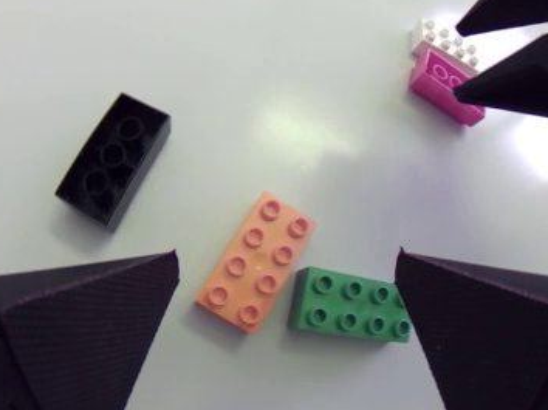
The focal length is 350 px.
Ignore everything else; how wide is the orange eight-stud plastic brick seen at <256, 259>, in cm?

3.2 cm

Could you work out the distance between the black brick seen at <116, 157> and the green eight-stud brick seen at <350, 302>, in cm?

13.6 cm

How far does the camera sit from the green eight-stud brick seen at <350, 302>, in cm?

16.2 cm

